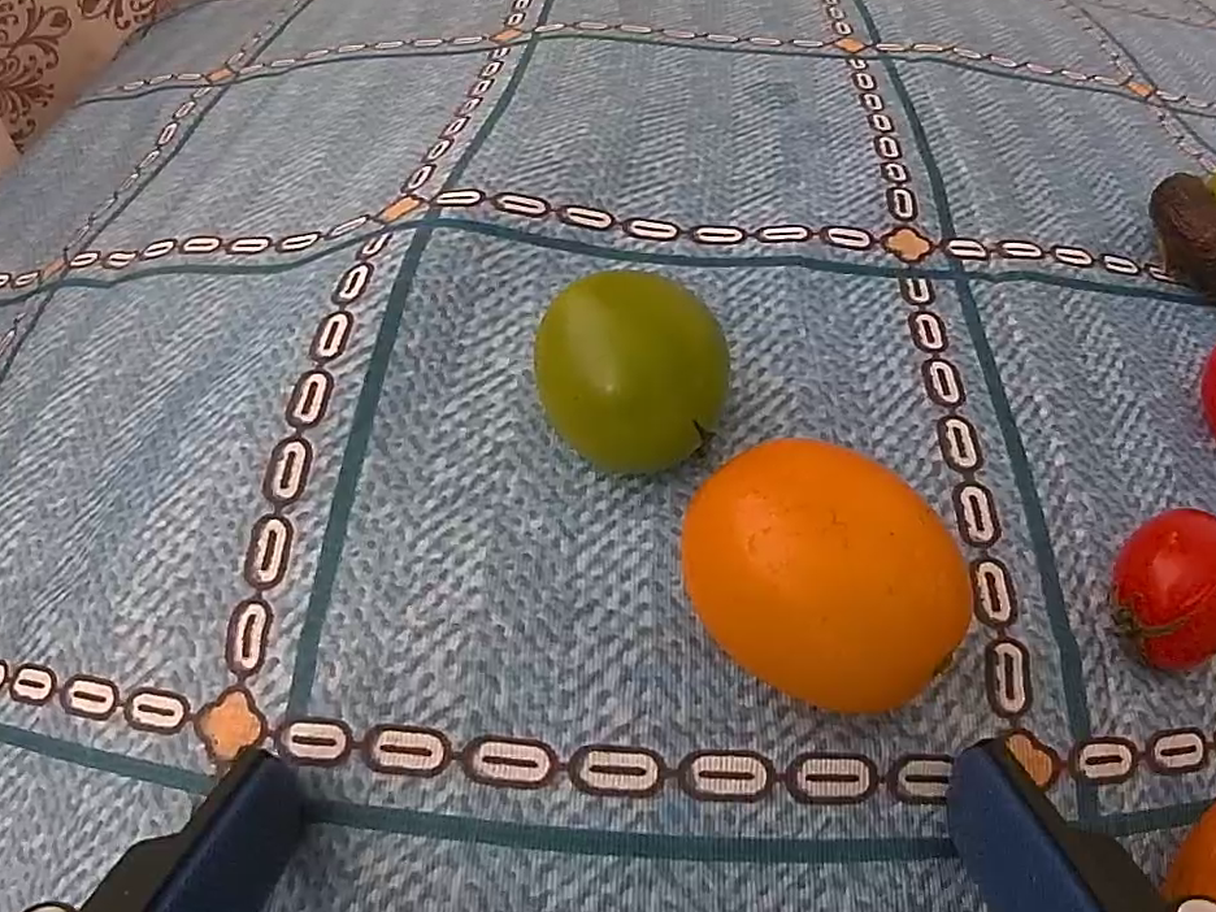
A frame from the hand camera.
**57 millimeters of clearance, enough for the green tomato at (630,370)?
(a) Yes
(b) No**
a

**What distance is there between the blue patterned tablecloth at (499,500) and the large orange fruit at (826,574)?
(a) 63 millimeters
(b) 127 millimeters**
a

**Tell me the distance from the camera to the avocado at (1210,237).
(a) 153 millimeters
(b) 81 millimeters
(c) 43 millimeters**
a

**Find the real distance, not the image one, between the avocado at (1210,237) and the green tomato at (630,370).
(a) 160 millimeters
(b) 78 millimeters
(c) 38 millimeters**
a

